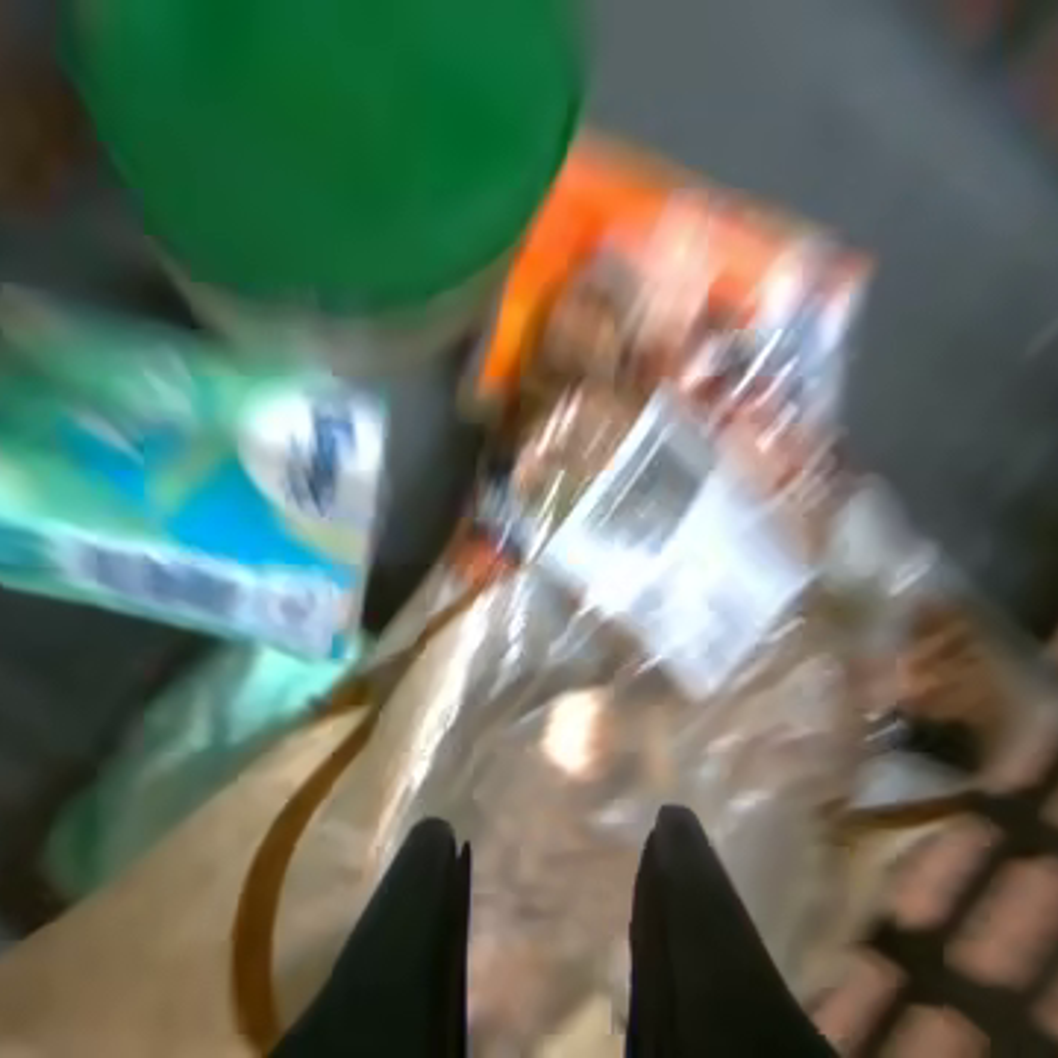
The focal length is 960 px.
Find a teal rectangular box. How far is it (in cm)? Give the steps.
Pixel: (124, 483)
Edge pixels: (95, 604), (161, 326)
Span in the image = sqrt((161 - 95)^2 + (604 - 326)^2) = 286 px
True span: about 5.1 cm
Depth = focal length * true span / span in the image = 960 * 5.1 / 286 = 17.1 cm
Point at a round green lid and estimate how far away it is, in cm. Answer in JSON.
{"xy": [327, 133], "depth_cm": 12.9}
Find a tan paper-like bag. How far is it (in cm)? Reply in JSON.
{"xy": [168, 941], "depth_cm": 15.3}
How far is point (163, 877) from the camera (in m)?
0.157
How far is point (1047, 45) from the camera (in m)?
0.211
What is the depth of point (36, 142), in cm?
16.5
